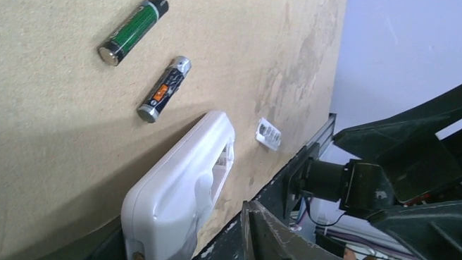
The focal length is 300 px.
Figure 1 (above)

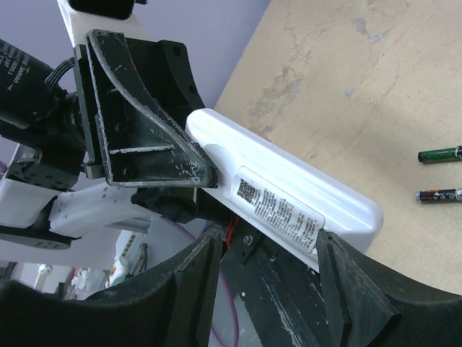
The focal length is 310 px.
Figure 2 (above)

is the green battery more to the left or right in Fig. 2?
right
